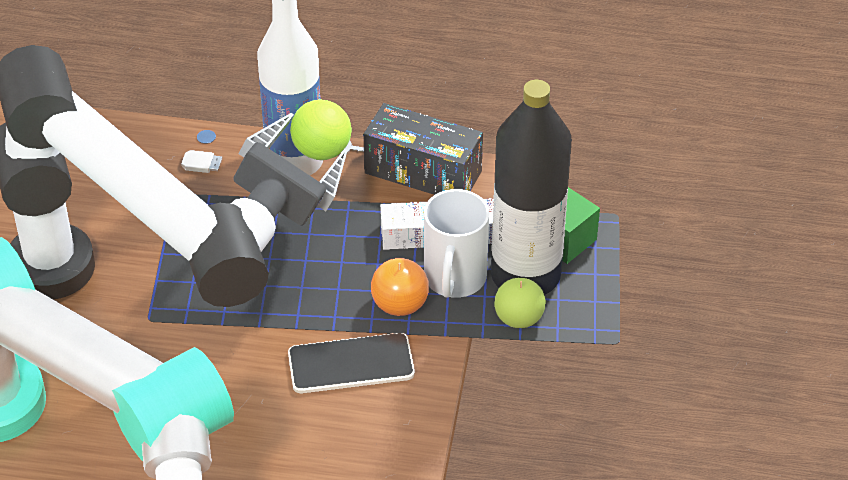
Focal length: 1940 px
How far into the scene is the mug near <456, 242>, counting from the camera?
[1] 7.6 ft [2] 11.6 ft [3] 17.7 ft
1
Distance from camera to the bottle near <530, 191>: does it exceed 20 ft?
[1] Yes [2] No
2
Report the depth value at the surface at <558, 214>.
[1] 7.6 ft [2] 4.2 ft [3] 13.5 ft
1
